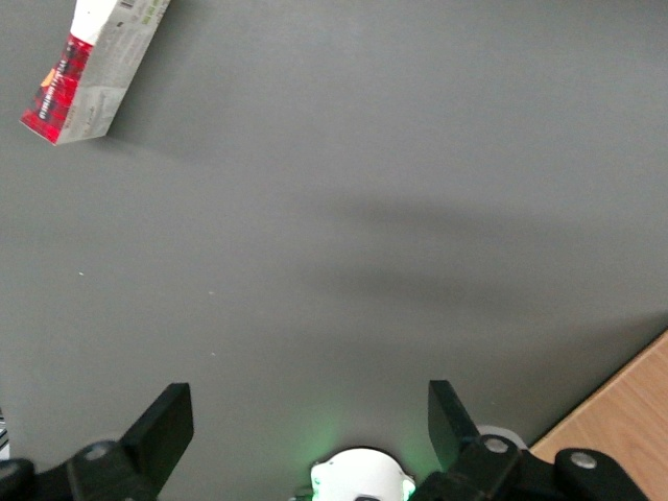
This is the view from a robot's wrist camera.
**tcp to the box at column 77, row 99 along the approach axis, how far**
About 31.0 cm.

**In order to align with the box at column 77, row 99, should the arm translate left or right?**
left

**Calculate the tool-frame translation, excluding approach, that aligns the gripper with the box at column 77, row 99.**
26.9 cm left; 17.4 cm up.

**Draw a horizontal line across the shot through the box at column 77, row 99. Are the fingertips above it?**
No.

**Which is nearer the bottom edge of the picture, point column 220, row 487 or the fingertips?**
Point column 220, row 487.

